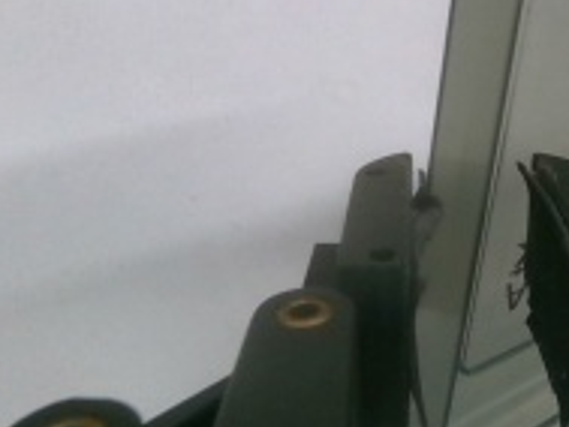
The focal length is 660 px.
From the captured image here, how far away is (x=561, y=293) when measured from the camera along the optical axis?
0.075 metres

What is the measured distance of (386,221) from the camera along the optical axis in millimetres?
83

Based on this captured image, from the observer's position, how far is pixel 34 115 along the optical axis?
0.520 ft

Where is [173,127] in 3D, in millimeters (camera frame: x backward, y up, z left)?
(-169, 22, 27)

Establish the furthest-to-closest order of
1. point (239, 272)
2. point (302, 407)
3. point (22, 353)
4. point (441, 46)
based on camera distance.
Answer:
1. point (441, 46)
2. point (239, 272)
3. point (22, 353)
4. point (302, 407)

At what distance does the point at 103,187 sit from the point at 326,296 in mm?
95

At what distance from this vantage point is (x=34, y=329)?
139mm

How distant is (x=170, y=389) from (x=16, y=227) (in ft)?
0.150

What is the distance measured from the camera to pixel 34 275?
0.144 meters

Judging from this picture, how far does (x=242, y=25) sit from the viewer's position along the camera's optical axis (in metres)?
0.191

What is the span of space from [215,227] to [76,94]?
0.045m

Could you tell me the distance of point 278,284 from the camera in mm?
160

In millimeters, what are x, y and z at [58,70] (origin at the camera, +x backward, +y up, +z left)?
(-165, 34, 52)

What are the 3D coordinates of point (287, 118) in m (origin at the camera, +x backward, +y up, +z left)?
(-0.182, 0.026, -0.002)

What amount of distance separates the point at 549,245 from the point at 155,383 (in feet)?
0.295

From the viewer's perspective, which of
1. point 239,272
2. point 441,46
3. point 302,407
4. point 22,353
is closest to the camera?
point 302,407

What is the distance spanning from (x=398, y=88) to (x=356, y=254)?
13.6 centimetres

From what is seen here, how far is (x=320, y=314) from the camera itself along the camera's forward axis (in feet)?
0.233

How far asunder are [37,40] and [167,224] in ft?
0.181

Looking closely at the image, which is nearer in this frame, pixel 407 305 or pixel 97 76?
pixel 407 305

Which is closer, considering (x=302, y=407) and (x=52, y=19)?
(x=302, y=407)

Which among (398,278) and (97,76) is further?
(97,76)

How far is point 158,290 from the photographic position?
0.492 feet
